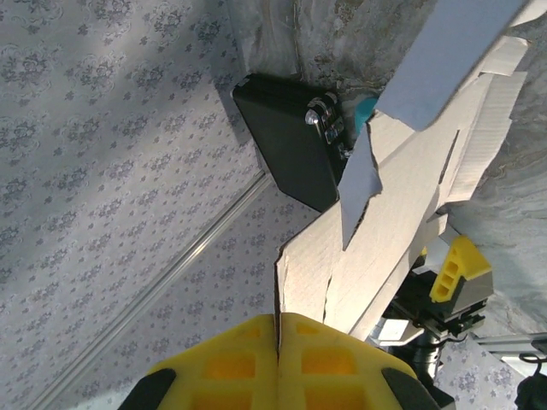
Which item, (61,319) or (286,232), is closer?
(61,319)

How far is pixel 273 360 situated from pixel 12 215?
0.570 meters

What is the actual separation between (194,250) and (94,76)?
2.021 feet

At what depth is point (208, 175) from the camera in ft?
2.741

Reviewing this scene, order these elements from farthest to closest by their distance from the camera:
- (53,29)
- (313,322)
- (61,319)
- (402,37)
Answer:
(61,319), (53,29), (402,37), (313,322)

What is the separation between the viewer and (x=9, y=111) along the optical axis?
1.314 ft

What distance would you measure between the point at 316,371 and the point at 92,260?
0.731 m

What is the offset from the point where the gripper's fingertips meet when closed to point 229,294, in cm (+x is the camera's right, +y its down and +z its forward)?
(-12.9, 21.6, 85.0)

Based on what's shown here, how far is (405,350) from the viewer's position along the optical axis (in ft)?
1.188

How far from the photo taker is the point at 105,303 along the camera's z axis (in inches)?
32.37

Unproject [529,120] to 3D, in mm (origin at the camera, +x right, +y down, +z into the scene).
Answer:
(254, -84, 329)

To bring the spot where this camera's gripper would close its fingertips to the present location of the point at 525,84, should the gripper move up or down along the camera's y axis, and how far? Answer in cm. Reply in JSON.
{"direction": "up", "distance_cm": 14.9}

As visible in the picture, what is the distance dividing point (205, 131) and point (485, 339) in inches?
32.23

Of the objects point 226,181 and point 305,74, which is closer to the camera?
point 305,74

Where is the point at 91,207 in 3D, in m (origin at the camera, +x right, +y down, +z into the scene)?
(-0.330, 0.005, 0.597)

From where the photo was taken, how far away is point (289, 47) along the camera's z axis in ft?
1.643

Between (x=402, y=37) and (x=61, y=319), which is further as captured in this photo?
(x=61, y=319)

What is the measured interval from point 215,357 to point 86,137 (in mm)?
528

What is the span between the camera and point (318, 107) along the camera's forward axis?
0.487m

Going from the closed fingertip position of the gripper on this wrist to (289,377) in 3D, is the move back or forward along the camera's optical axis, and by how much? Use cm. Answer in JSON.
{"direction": "back", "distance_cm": 3.2}

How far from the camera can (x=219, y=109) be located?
0.707 m

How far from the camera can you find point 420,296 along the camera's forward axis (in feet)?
1.140

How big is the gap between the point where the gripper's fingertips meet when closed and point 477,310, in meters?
0.316

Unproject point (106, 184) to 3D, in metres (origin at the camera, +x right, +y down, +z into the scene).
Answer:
(-0.300, -0.038, 0.591)

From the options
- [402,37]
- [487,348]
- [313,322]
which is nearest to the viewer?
[313,322]

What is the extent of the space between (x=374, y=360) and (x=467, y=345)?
0.966 metres

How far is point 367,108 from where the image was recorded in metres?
0.436
